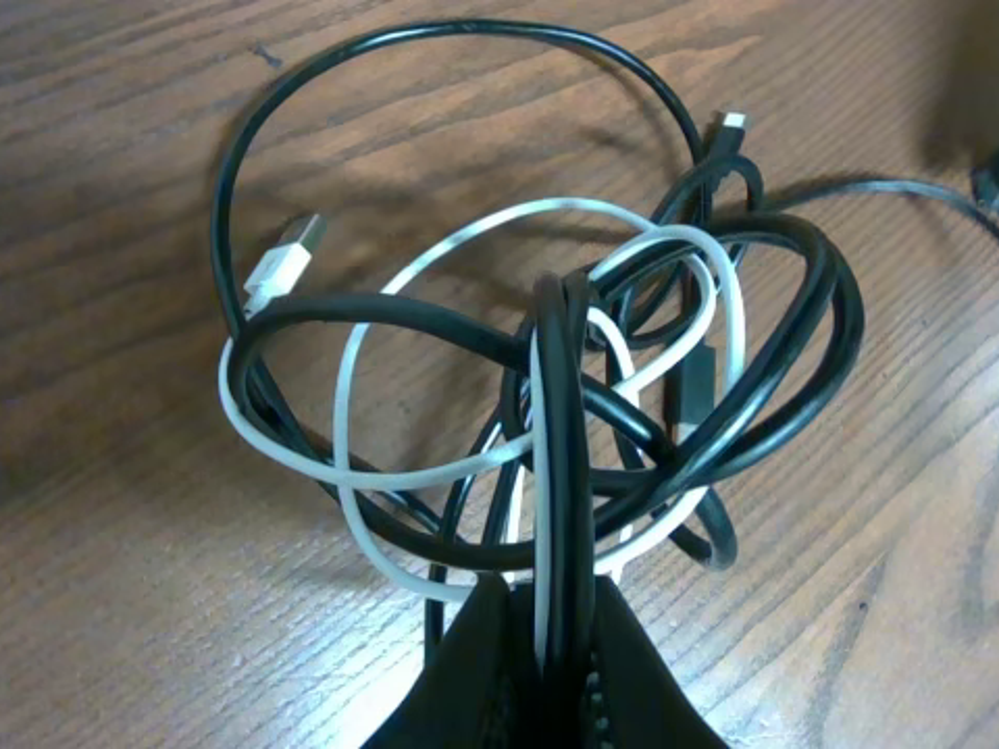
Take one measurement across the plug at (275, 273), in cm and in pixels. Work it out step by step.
Physical size ≈ 3.6 cm
Edges: (246, 315), (319, 214)
Size in pixels = √((319 − 246)² + (315 − 214)²) = 125 px
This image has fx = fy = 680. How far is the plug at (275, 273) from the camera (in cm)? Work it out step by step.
Depth = focal length × physical size / size in pixels = 680 × 3.6 / 125 = 19.6 cm
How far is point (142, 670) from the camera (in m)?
0.164
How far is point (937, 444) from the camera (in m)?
0.263
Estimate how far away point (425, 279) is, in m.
0.203
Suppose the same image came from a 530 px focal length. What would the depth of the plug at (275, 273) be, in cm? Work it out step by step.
Depth = focal length × physical size / size in pixels = 530 × 3.6 / 125 = 15.3 cm
